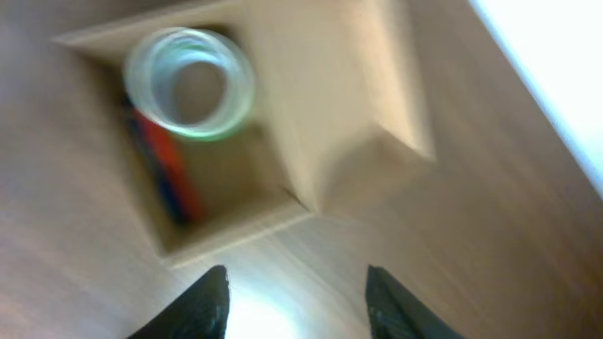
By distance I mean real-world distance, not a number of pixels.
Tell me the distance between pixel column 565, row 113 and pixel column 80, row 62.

63 centimeters.

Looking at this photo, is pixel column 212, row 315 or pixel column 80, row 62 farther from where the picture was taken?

Pixel column 80, row 62.

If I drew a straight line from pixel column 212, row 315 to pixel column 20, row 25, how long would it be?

38 centimeters.

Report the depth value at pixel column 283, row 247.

39 centimeters.

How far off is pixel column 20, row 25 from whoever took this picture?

30 centimeters.

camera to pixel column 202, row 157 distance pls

35 centimeters.

